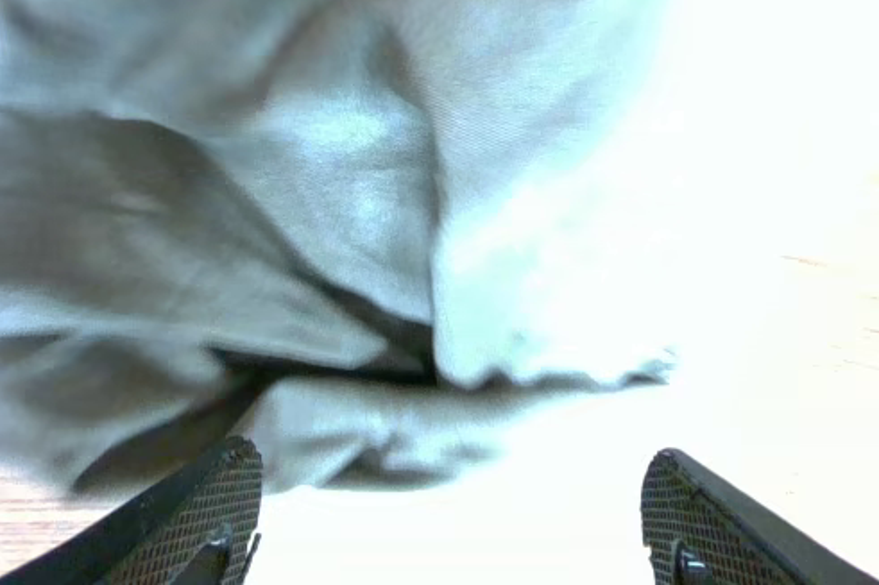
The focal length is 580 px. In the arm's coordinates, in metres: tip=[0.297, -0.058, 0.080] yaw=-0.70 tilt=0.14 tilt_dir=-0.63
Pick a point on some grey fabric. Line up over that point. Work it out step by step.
Grey fabric: pixel (242, 144)
Going straight down, the gripper lands at: (413, 243)
Gap right in the image ≈ -0.047 m
Gap up in the image ≈ 0.032 m
Image right, in the arm's axes = (cos(yaw), sin(yaw)) = (cos(-0.70), sin(-0.70)) = (0.765, -0.644)
Image up, in the arm's axes = (-sin(yaw), cos(yaw)) = (0.644, 0.765)
Move = gap right × image right + gap up × image up = -0.047 × (0.765, -0.644) + 0.032 × (0.644, 0.765) = (-0.015, 0.055) m
Goal = tip + move = (0.297, -0.058) + (-0.015, 0.055) = (0.282, -0.003) m
Length of the move = √((-0.015)² + 0.055²) = 0.057 m
Lined up before the move (within 0.02 m)? 0.057 ≥ 0.02, so no
